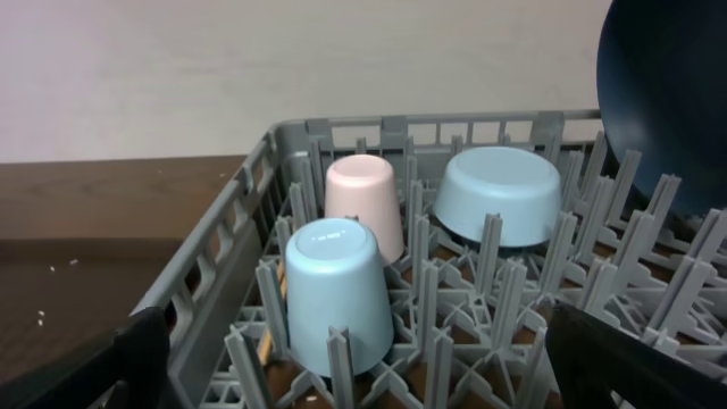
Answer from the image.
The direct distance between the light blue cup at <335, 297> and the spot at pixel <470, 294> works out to 6 inches.
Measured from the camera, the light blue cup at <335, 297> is 8 inches away.
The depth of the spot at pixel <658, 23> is 13 inches.
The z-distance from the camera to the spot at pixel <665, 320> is 10 inches.
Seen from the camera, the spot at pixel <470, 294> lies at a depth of 12 inches.
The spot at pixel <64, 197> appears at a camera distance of 21 inches.
